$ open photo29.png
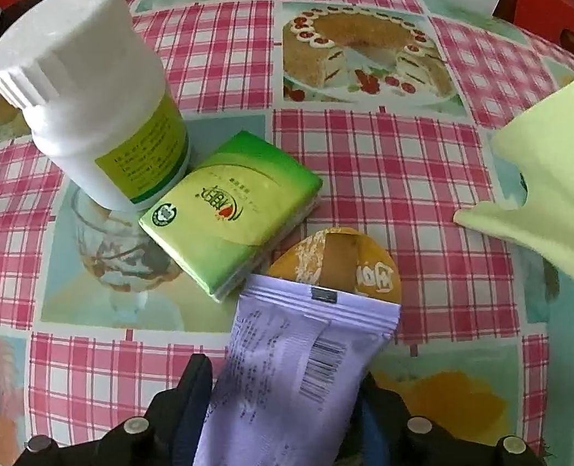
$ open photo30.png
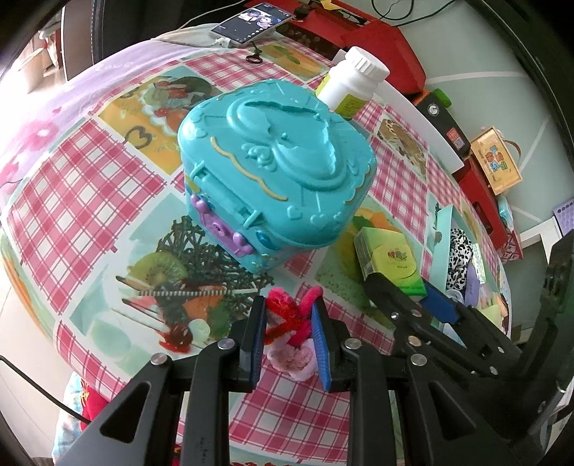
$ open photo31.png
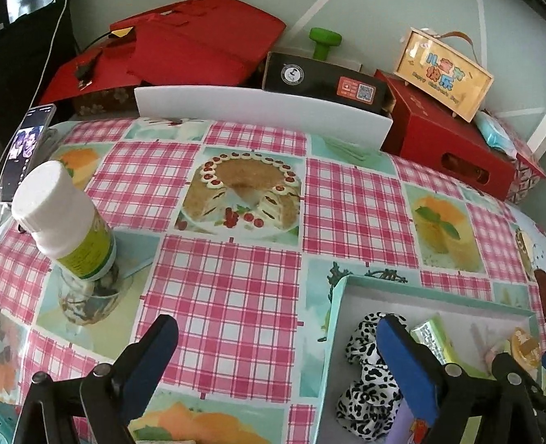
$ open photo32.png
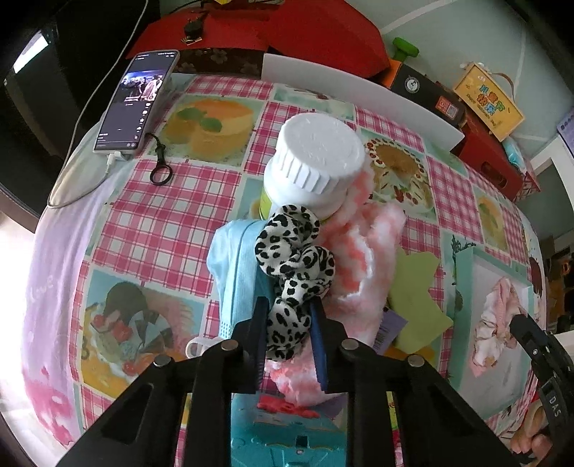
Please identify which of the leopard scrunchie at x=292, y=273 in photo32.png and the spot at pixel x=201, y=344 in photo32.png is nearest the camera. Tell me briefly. That's the leopard scrunchie at x=292, y=273 in photo32.png.
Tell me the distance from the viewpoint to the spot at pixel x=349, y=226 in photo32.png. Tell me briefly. 14.1 cm from the camera.
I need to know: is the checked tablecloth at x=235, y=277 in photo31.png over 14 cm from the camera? Yes
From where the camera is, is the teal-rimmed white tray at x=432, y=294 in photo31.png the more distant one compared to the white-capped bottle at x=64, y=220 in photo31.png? Yes
